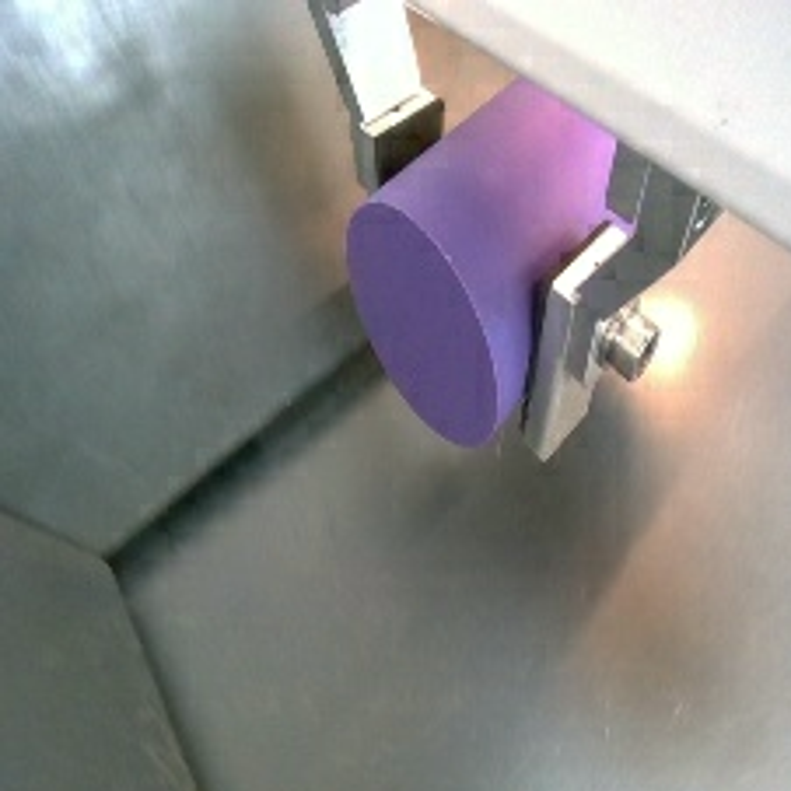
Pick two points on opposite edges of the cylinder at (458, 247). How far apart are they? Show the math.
Actual span ≈ 4.2 cm
Edge pixels: (364, 203), (538, 284)
Span in pixels = √((538 - 364)² + (284 - 203)²) = 192 px
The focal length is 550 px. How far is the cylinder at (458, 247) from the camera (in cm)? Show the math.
Distance from the camera = focal length × actual span / span in pixels = 550 × 4.2 / 192 = 12.0 cm
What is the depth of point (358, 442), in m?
0.19
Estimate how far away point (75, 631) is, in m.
0.14
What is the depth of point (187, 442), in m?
0.17
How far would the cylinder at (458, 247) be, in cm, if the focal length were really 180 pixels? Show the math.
Distance from the camera = focal length × actual span / span in pixels = 180 × 4.2 / 192 = 3.9 cm
